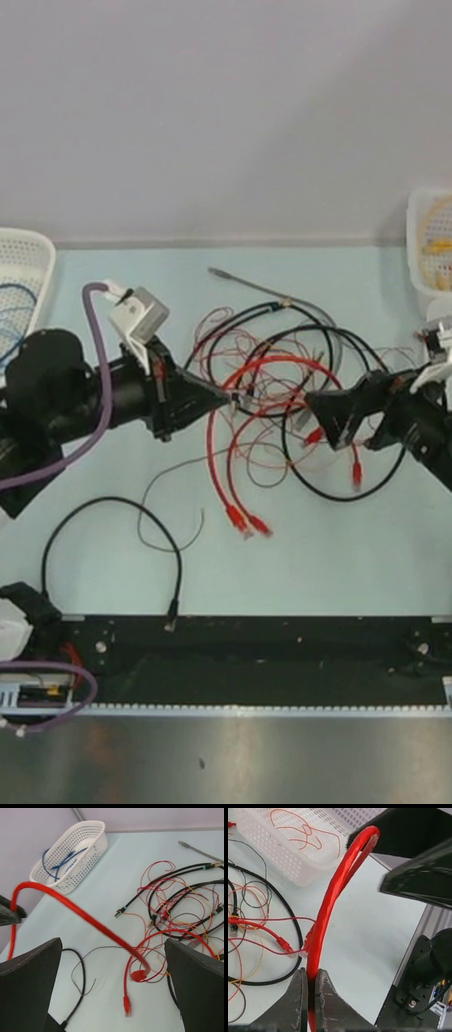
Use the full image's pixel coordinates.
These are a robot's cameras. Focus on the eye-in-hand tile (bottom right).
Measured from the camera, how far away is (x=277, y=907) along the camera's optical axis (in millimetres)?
540

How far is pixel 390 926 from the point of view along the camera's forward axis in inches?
25.73

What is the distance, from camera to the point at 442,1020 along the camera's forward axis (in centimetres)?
57.1

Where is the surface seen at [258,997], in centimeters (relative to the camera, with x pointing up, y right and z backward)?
(-12.2, -12.9, -43.2)

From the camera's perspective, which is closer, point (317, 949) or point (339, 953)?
point (317, 949)

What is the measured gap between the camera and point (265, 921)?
0.507 metres

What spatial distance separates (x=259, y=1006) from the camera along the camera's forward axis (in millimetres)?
425

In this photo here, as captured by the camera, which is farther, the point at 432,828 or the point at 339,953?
the point at 339,953

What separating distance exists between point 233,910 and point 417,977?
381 millimetres

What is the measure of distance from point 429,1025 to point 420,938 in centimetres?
19.8

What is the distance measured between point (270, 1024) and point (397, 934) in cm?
59.1

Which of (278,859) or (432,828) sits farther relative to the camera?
(278,859)

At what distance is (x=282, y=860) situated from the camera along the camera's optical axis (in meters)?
0.541

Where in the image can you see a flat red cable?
(331, 905)

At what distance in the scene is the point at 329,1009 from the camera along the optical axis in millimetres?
91

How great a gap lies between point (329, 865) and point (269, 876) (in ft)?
0.466

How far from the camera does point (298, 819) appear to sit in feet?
2.301

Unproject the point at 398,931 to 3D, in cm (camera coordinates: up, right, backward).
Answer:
(-2.6, 13.1, -65.6)
